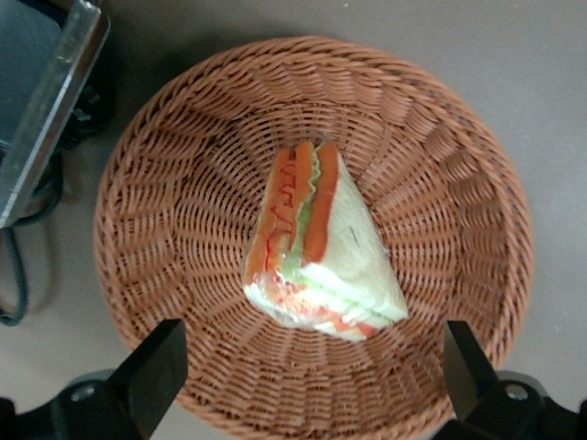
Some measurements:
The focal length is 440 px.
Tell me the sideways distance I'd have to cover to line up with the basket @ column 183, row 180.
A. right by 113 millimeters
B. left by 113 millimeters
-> B. left by 113 millimeters
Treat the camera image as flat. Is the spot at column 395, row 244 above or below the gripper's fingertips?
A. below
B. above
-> B. above
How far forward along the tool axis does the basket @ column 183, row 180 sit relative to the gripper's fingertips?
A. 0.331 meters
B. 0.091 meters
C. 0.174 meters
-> C. 0.174 meters
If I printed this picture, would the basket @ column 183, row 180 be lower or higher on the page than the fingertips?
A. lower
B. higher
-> B. higher
